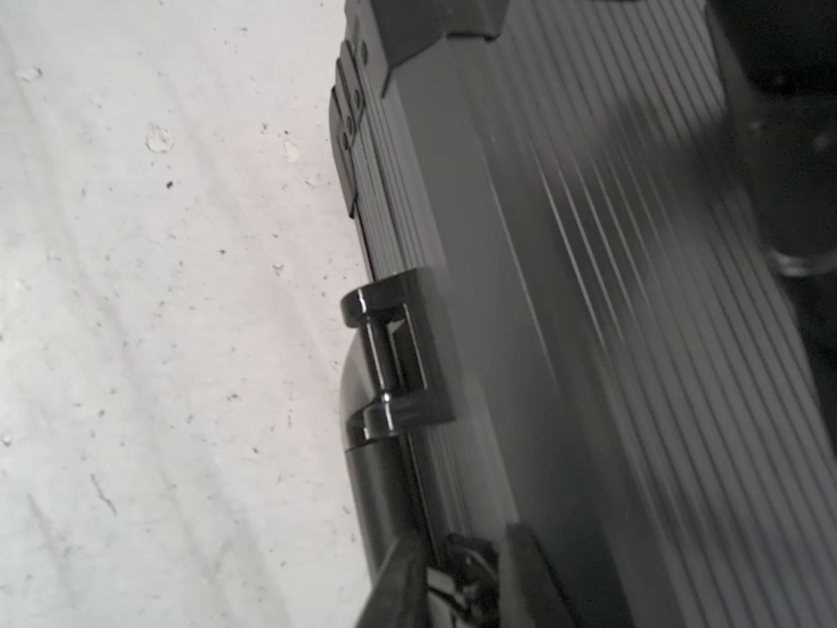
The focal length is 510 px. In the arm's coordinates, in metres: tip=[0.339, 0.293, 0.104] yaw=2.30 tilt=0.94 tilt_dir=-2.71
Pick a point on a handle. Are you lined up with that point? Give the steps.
Handle: at (376, 491)
Spot straight below the gripper: (492, 563)
Error right in the picture ≈ -0.011 m
Error up in the picture ≈ 0.013 m
Picture right, in the arm's axes = (cos(yaw), sin(yaw)) = (cos(2.30), sin(2.30)) = (-0.666, 0.746)
Picture up, in the arm's axes = (-sin(yaw), cos(yaw)) = (-0.746, -0.666)
Move = error right · picture right + error up · picture up = -0.011 · (-0.666, 0.746) + 0.013 · (-0.746, -0.666) = (-0.002, -0.017) m
Goal = tip + move = (0.339, 0.293) + (-0.002, -0.017) = (0.337, 0.276) m
Length of the move = √((-0.002)² + (-0.017)²) = 0.017 m
Lined up (within 0.02 m)? 0.017 < 0.02, so yes
